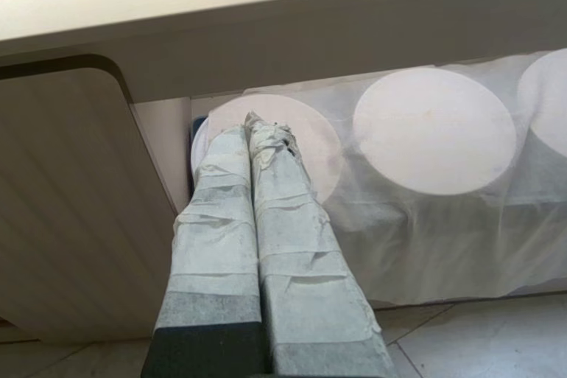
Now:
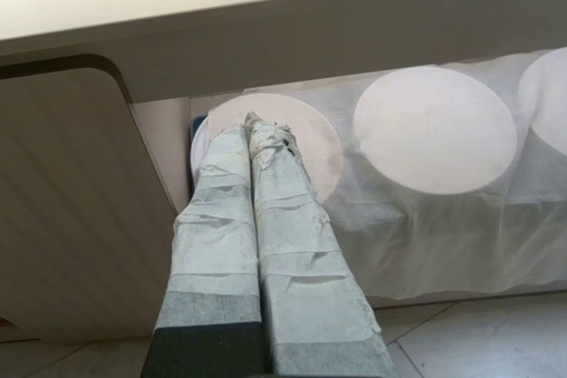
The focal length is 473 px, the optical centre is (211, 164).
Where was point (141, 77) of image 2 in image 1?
[143, 77]
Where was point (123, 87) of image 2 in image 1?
[124, 87]
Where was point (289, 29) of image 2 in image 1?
[289, 29]
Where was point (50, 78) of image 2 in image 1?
[51, 78]
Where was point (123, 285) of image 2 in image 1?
[123, 286]
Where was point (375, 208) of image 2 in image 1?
[375, 208]
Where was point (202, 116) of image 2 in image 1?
[202, 116]
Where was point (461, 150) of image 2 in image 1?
[460, 151]
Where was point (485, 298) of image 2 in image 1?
[485, 299]
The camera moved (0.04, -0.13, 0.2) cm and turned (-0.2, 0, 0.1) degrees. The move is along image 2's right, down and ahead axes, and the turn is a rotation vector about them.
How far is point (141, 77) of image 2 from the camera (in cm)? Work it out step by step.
In image 1: (143, 77)
Lens distortion: small
Without the rotation = (143, 77) rotated by (0.2, 0, -0.1) degrees = (143, 75)
Parallax in x = 143 − 141 = 2 px, too small to triangulate
Estimated depth ≈ 42.1 cm
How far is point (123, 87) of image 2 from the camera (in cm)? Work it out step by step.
In image 1: (124, 87)
Lens distortion: small
Without the rotation = (124, 87) rotated by (0.2, 0, -0.1) degrees = (124, 85)
Parallax in y = 85 − 87 = -2 px, too small to triangulate
Estimated depth ≈ 42.5 cm
